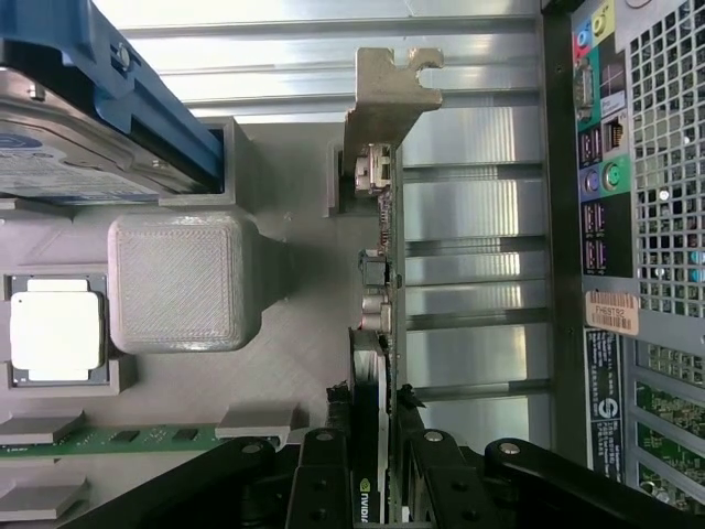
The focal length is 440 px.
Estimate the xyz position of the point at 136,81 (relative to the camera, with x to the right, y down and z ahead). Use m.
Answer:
(-0.055, -0.048, 0.109)

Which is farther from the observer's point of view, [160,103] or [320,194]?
[320,194]

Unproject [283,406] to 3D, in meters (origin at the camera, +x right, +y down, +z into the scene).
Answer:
(-0.036, 0.072, 0.229)

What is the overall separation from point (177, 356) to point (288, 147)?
12.4 cm

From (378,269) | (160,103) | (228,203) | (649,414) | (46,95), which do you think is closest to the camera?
(46,95)

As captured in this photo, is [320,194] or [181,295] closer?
[181,295]

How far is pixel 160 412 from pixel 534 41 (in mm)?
279

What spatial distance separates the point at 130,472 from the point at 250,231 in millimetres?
198

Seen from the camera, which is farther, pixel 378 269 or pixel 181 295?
pixel 378 269

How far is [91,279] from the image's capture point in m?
0.211

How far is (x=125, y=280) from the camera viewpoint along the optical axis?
3.35 inches

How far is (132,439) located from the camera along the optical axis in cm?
20.9

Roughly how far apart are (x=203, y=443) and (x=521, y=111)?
0.235 meters

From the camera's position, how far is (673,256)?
16.0 cm

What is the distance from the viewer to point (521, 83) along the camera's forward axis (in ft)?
0.767

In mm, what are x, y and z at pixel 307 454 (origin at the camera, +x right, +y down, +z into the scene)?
(-9, 40, 94)

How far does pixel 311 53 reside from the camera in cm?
23.1

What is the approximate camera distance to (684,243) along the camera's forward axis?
0.509 ft

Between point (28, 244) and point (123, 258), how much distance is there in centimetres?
18.1

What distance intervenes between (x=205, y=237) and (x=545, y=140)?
19.4 centimetres

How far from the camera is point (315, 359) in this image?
9.02 inches

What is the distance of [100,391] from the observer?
0.694ft

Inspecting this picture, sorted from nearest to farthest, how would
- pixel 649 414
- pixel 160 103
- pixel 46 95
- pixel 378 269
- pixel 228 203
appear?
pixel 46 95, pixel 160 103, pixel 378 269, pixel 228 203, pixel 649 414
